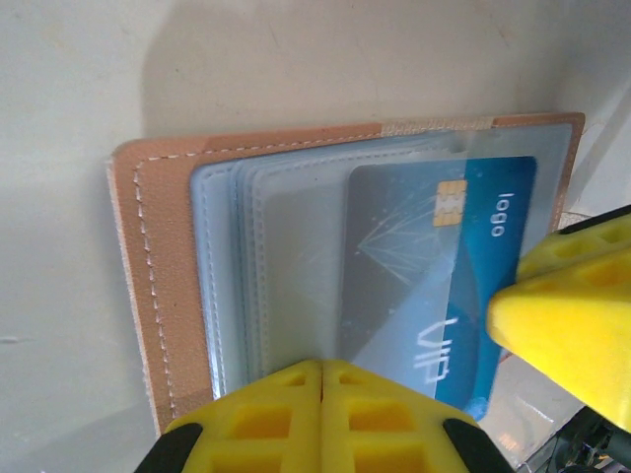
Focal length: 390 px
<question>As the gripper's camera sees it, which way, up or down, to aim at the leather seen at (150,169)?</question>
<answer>up</answer>
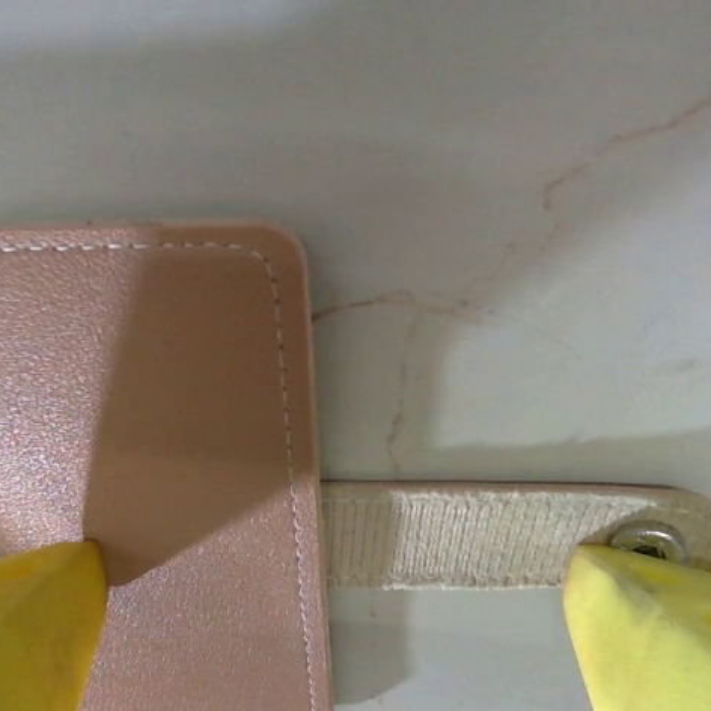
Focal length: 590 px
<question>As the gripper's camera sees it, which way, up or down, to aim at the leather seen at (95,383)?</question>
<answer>up</answer>
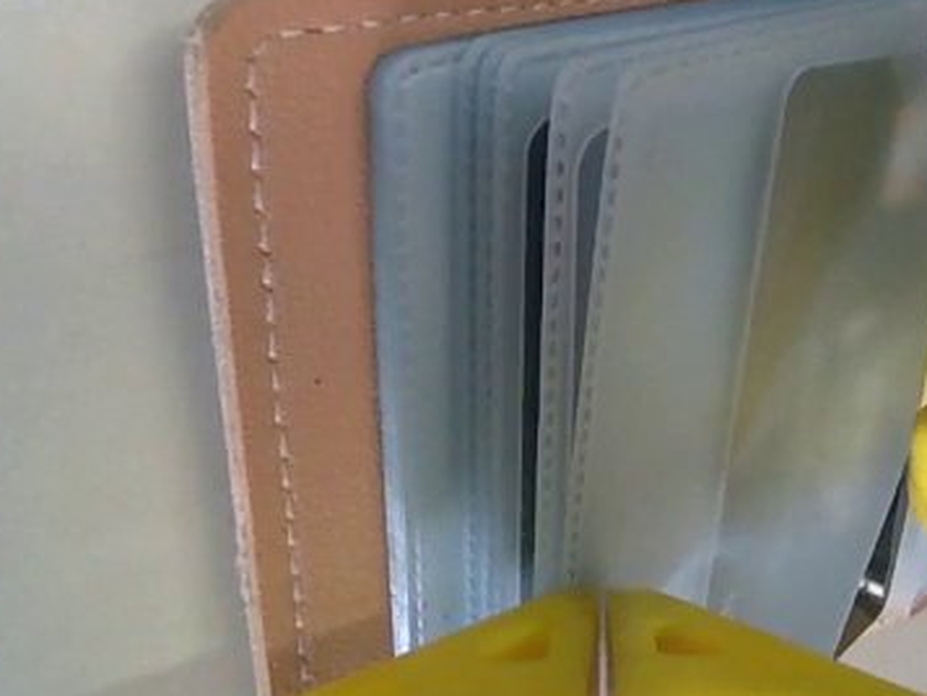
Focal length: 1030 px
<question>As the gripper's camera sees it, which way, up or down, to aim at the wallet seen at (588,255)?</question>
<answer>up</answer>
